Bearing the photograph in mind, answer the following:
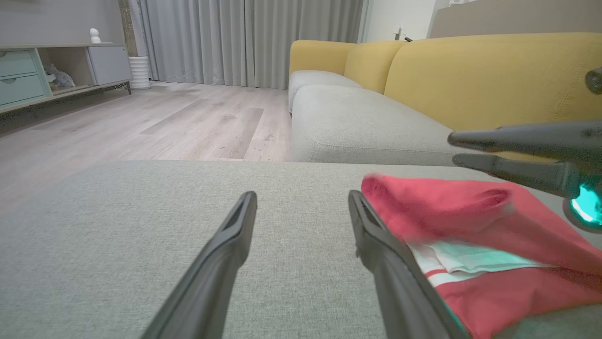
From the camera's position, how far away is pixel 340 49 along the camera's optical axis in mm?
2444

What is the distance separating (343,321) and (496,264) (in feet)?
0.46

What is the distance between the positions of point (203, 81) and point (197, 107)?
1457mm

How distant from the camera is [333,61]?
98.65 inches

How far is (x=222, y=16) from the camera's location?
291.2 cm

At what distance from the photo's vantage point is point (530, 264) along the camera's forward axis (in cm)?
18.2

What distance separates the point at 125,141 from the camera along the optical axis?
131.0 cm

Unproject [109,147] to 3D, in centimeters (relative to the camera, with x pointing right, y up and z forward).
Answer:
(-104.7, 17.5, 122.5)

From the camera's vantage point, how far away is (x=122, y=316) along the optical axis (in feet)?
0.49

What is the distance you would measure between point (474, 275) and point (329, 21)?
357.3cm

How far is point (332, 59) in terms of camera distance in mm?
2503

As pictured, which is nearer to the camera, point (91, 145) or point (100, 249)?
point (100, 249)

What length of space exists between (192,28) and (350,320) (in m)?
3.79

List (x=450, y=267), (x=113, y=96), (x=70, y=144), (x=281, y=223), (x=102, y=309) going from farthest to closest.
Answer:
(x=113, y=96) > (x=70, y=144) > (x=281, y=223) > (x=450, y=267) > (x=102, y=309)

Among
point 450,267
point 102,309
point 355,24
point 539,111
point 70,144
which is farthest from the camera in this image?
point 355,24

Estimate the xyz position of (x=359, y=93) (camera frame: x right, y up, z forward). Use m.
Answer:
(0.287, 0.423, 1.130)

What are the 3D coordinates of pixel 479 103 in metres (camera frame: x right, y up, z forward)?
(0.597, 0.256, 0.750)

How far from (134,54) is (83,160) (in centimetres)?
212.7

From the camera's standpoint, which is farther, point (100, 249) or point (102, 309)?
point (100, 249)

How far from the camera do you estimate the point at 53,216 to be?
0.756 feet

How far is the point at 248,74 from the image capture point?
10.705 feet

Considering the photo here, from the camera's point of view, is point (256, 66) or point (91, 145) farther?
point (256, 66)

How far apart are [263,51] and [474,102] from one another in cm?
301.5
